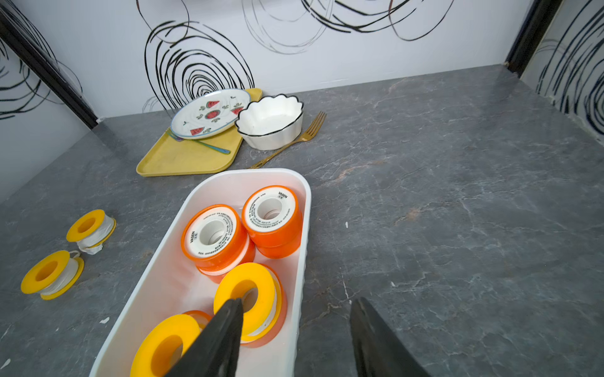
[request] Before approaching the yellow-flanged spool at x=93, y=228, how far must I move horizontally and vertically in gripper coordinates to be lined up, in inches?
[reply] 12.7 to the left and 4.5 down
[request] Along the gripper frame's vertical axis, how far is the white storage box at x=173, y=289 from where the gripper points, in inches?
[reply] 4.5 down
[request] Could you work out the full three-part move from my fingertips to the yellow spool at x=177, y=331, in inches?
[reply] 4.2 to the left, 4.1 down and 2.0 forward
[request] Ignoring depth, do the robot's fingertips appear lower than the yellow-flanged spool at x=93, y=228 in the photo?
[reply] yes
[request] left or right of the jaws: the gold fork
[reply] right
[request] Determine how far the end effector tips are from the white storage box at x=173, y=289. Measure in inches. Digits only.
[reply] 8.2
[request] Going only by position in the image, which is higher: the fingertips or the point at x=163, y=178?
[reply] the point at x=163, y=178
